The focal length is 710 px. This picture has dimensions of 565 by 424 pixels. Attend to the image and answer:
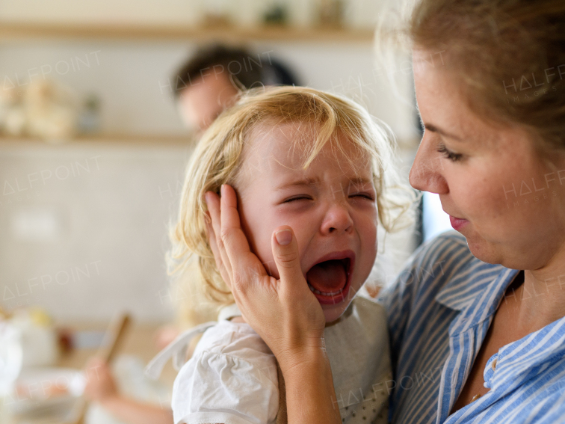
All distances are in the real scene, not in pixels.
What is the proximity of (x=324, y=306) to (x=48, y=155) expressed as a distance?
2.68 m

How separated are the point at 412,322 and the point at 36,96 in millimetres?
2411

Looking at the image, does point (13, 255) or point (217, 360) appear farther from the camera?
point (13, 255)

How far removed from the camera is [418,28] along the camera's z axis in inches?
30.9

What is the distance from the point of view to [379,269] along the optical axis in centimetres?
137

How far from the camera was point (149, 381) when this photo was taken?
2.12 meters

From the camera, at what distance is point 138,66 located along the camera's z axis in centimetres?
337

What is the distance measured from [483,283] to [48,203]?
2.76 m

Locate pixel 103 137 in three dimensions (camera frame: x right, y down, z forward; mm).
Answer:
(-782, -326, 3174)

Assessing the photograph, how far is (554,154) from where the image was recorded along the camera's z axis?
73 cm

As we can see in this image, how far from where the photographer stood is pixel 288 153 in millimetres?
978

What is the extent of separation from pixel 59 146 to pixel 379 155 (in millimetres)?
2386

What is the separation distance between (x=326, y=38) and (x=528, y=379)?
2554 millimetres

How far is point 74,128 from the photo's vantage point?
10.3 feet

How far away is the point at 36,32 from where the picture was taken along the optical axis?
318 centimetres

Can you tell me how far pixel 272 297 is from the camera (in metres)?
0.90

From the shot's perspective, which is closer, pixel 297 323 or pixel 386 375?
pixel 297 323

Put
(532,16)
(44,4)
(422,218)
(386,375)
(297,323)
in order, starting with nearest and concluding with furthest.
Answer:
(532,16)
(297,323)
(386,375)
(422,218)
(44,4)

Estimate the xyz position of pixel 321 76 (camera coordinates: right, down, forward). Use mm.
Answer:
(190, -644, 3398)

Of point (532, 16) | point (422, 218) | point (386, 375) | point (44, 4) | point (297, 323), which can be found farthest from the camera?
point (44, 4)

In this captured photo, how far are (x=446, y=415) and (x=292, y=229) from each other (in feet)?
1.02

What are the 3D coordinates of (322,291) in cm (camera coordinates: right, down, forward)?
(6, 11, 99)

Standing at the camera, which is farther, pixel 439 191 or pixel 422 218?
pixel 422 218
